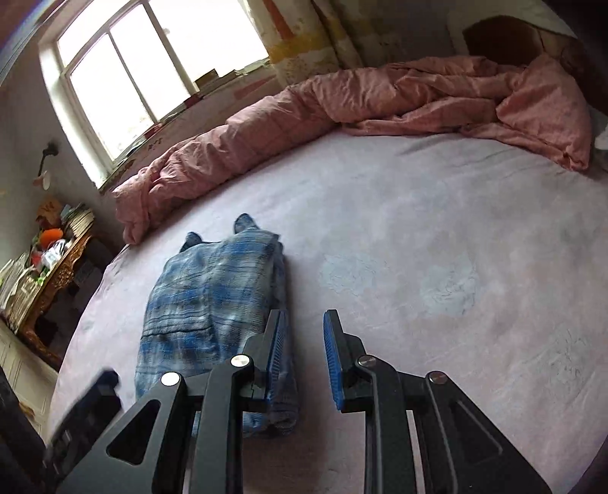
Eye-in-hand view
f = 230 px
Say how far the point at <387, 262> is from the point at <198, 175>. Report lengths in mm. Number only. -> 686
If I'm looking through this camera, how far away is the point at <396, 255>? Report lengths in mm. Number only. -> 246
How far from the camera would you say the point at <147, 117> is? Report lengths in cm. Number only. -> 90.0
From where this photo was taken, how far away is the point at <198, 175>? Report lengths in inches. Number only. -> 27.3
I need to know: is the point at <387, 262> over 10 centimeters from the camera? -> Yes.
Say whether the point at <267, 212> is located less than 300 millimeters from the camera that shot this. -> No.
